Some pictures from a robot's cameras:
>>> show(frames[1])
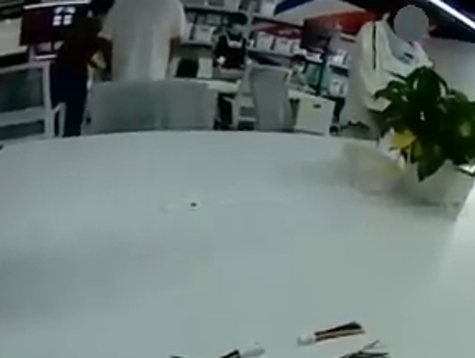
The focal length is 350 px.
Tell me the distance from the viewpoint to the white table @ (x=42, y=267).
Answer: Seen from the camera, the white table @ (x=42, y=267) lies at a depth of 39.9 cm.
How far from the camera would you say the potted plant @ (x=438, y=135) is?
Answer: From where the picture was taken, the potted plant @ (x=438, y=135) is about 70.9 cm away.
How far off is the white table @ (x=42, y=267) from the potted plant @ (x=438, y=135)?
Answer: The Euclidean distance from the potted plant @ (x=438, y=135) to the white table @ (x=42, y=267) measures 80.8 cm.
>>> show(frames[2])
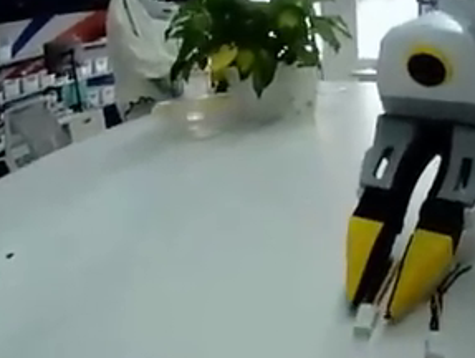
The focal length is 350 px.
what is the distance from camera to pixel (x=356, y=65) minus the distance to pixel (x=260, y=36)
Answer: The range offset of pixel (x=356, y=65) beyond pixel (x=260, y=36) is 462.0 cm.
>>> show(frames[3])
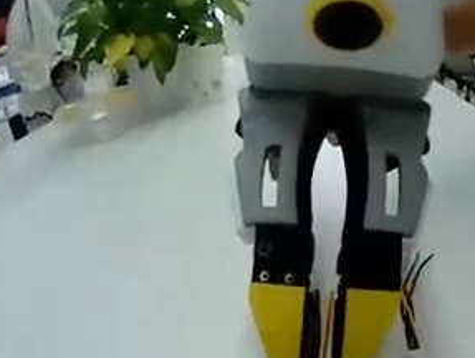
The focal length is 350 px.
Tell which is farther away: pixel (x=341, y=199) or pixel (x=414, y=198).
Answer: Out of pixel (x=341, y=199) and pixel (x=414, y=198), the one further from the camera is pixel (x=341, y=199).
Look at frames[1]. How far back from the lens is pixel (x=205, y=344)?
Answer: Pixel (x=205, y=344) sits 31.2 cm from the camera.
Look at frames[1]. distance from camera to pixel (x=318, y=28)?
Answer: Pixel (x=318, y=28) lies at roughly 478.5 cm from the camera.
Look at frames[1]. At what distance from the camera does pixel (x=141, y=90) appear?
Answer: Pixel (x=141, y=90) appears at a camera distance of 144.3 cm.
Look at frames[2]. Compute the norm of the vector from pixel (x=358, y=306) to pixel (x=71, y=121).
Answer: As the crow flies, pixel (x=358, y=306) to pixel (x=71, y=121) is 329.8 cm.
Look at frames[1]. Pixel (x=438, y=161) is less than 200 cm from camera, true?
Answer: yes
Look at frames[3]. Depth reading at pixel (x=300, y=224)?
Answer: The range from the camera to pixel (x=300, y=224) is 12.9 cm.
